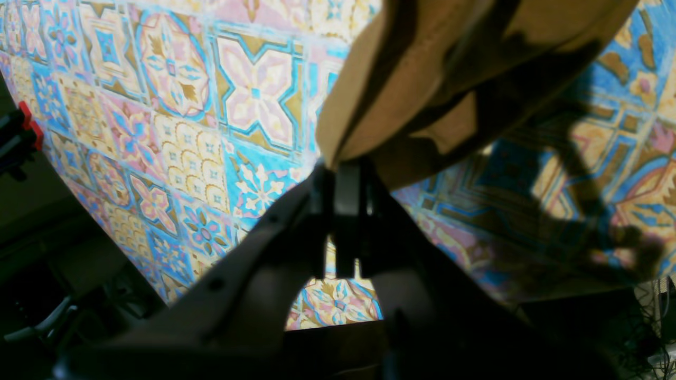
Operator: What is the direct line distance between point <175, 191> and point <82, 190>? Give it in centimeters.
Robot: About 26.0 cm.
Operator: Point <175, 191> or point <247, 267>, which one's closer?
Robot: Point <247, 267>.
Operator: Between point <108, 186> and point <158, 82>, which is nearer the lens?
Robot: Point <158, 82>.
